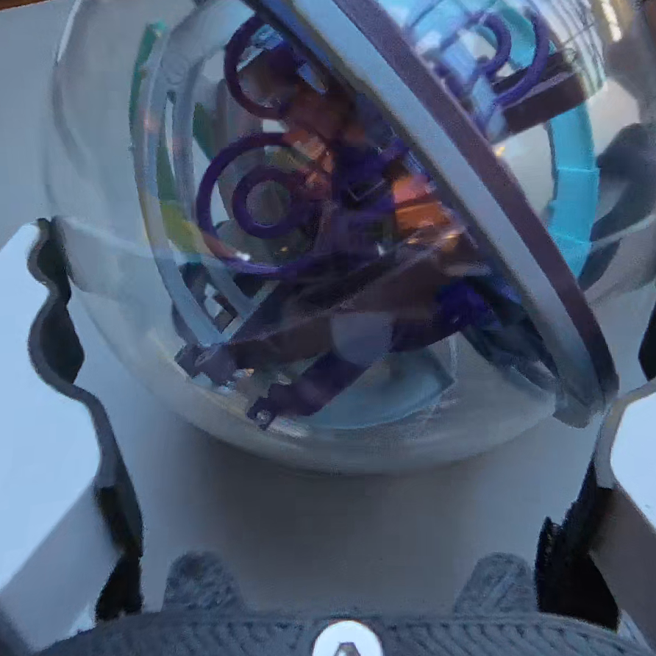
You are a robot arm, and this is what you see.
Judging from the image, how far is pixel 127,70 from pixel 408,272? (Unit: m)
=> Straight line: 0.065 m.
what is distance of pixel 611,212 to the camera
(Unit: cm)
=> Roughly 10.4 cm.
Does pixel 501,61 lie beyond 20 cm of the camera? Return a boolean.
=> False
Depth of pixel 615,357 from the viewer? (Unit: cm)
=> 25.8 cm.
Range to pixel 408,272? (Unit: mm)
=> Maybe 99 mm.
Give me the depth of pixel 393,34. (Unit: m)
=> Estimated at 0.081 m.
